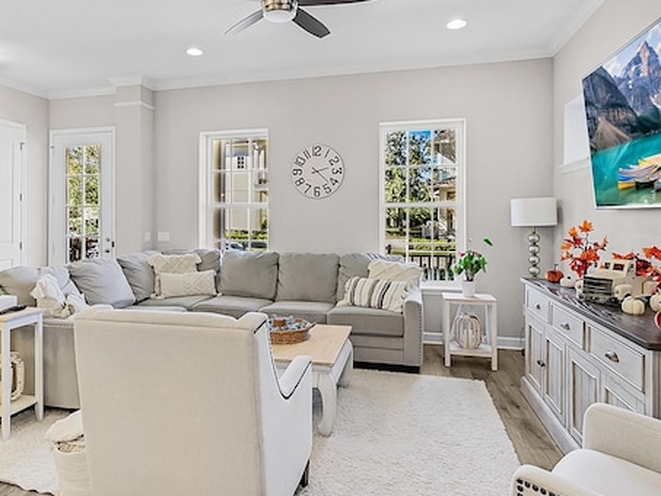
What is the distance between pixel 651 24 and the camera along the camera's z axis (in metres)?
2.58

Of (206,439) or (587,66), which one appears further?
(587,66)

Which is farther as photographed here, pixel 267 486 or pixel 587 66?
pixel 587 66

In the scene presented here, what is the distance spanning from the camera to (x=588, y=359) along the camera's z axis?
2.36 m

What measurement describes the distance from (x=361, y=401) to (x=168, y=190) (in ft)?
11.5

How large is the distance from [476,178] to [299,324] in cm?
258

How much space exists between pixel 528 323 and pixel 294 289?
2.11 meters

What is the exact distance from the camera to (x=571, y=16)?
147 inches

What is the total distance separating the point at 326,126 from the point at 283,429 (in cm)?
379

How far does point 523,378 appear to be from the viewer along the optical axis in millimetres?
3623

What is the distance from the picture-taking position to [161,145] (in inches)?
210

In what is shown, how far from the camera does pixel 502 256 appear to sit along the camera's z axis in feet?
15.4

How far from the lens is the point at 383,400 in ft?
10.8

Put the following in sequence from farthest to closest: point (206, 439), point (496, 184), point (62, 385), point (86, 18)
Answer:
point (496, 184) > point (86, 18) > point (62, 385) > point (206, 439)

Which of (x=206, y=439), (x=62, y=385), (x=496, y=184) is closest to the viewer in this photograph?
(x=206, y=439)

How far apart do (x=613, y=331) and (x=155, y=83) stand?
5.14m

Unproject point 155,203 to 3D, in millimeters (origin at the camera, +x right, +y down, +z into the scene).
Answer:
(-2154, -548, 5378)

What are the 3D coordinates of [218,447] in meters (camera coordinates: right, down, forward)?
(-0.38, 0.66, 1.51)

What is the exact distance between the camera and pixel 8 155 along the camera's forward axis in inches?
196

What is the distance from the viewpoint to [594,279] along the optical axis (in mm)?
2547

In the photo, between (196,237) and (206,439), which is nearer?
(206,439)

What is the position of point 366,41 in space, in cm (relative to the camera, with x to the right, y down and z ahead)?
(33, -192, 415)

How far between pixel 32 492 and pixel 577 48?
472 cm
